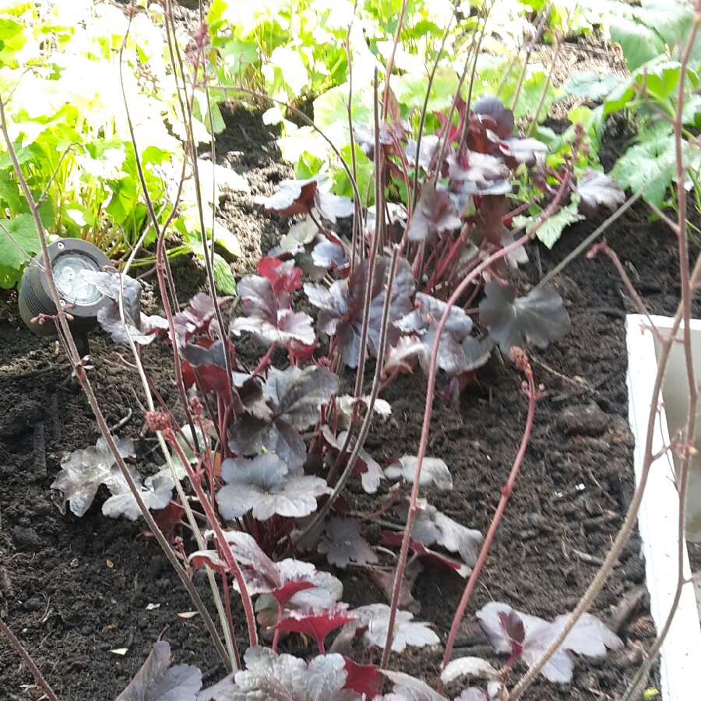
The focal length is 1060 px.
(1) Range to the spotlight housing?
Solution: 105 centimeters, roughly.
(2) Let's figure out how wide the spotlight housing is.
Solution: My estimate is 8 centimeters.
